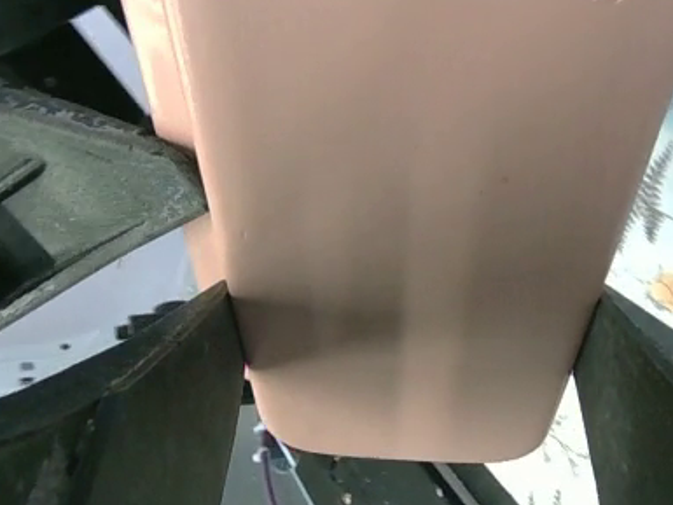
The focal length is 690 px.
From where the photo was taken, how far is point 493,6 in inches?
3.30

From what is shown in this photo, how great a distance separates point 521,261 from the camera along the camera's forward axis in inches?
4.46

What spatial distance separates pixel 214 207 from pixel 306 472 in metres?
0.517

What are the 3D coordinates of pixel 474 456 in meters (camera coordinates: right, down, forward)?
(0.032, 0.047, 0.157)

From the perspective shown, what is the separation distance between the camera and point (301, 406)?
15.2 centimetres

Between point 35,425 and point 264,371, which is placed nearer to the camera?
point 35,425

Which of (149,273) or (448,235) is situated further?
(149,273)

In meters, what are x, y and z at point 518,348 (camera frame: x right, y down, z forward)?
(0.035, 0.018, 0.129)

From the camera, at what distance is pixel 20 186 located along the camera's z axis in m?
0.146

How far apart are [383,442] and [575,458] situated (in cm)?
23.9

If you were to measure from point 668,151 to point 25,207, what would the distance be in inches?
11.02

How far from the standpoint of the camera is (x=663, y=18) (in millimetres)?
81

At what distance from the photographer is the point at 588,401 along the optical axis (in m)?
0.131

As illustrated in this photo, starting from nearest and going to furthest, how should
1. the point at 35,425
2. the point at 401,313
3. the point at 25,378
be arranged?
the point at 35,425
the point at 401,313
the point at 25,378

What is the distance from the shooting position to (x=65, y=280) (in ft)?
0.499

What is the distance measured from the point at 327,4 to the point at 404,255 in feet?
0.149

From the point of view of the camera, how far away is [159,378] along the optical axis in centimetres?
10.1

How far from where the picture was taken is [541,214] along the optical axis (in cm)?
10.6

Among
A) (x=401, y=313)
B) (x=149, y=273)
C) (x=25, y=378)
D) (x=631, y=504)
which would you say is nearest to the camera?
(x=631, y=504)

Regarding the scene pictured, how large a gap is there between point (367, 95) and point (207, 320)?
5.0 cm

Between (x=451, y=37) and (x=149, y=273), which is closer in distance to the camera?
(x=451, y=37)

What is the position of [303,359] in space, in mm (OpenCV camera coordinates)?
(-6, 21, 140)

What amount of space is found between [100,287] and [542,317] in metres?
0.787
